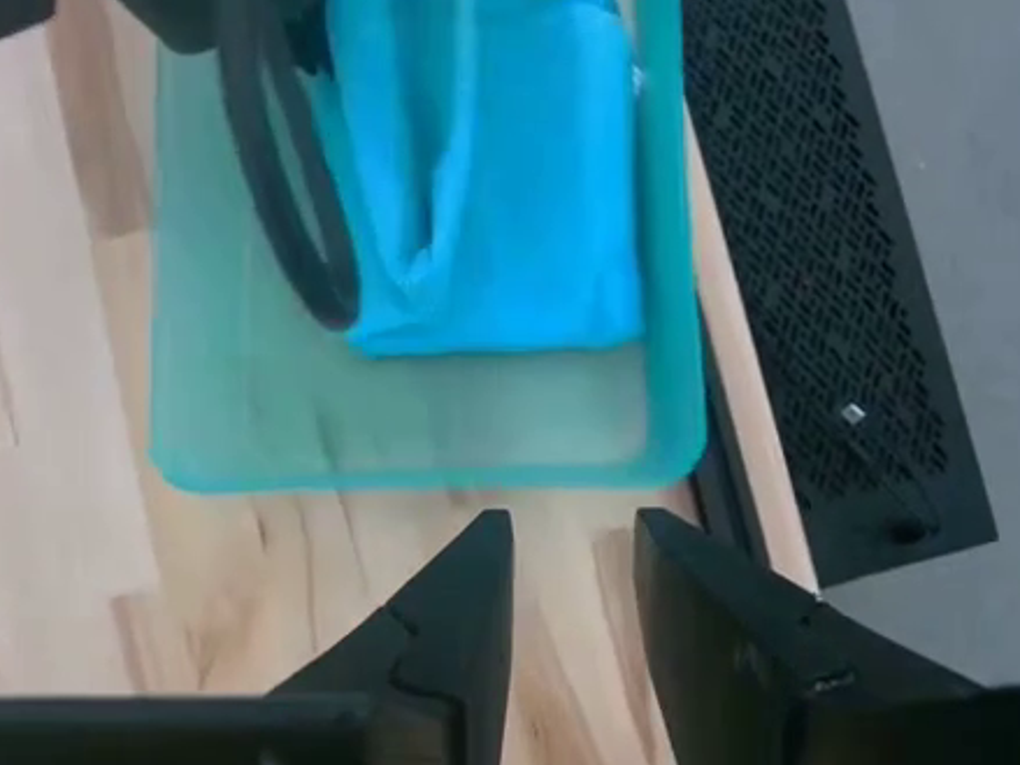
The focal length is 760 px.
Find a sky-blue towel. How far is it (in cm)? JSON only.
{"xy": [523, 194], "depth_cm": 30.1}
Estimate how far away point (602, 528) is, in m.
0.326
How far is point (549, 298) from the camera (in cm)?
30.4
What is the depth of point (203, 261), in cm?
32.3
